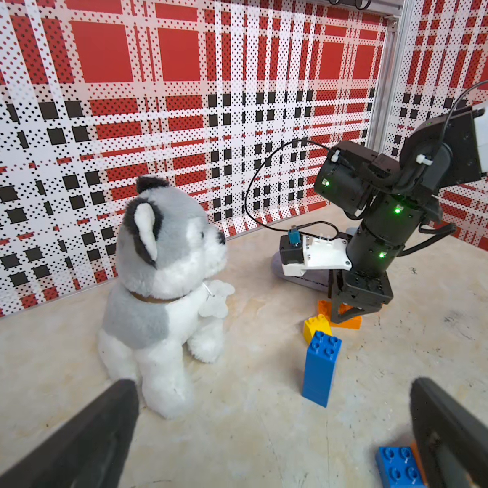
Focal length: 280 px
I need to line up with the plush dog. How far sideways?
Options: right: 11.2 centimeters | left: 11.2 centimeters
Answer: left: 11.2 centimeters
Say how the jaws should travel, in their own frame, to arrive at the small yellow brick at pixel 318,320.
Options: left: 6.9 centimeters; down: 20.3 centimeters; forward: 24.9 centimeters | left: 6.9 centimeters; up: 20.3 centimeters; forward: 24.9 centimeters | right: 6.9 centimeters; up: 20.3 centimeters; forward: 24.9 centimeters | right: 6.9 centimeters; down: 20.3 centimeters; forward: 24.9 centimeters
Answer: right: 6.9 centimeters; down: 20.3 centimeters; forward: 24.9 centimeters
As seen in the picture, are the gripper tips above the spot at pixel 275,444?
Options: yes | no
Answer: yes
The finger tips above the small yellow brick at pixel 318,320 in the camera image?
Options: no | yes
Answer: no
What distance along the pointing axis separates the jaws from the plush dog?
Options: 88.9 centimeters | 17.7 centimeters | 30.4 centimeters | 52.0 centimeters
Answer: 17.7 centimeters
